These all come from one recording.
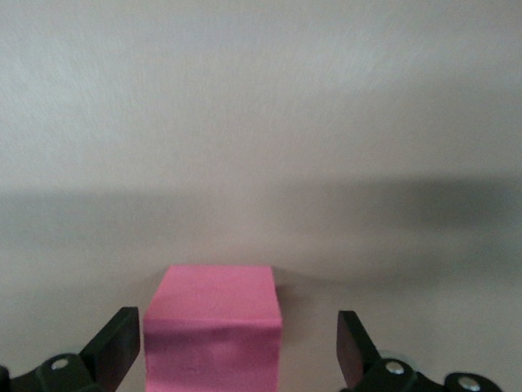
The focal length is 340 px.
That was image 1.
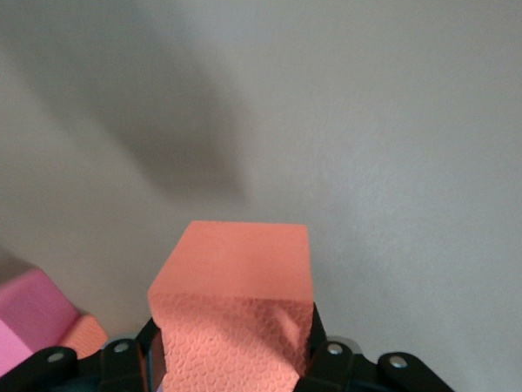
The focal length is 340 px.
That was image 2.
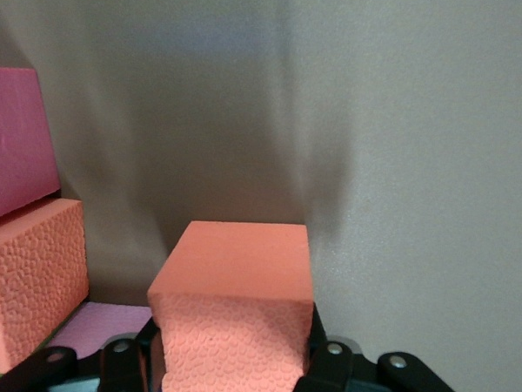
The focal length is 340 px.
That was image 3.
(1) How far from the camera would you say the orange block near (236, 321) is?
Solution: 12.3 cm.
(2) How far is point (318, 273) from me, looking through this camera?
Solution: 18.0 cm.
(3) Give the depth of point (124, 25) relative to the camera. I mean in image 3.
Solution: 14.9 cm.
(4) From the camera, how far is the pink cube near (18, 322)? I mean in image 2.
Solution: 26.6 cm.
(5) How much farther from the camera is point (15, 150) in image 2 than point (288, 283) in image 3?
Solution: 14.1 cm.
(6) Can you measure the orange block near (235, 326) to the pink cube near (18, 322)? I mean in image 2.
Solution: 23.8 cm.
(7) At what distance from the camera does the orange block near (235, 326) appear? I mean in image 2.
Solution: 12.5 cm.
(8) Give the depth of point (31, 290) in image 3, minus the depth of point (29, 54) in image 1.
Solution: -2.7 cm.
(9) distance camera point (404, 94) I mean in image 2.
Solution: 25.8 cm.
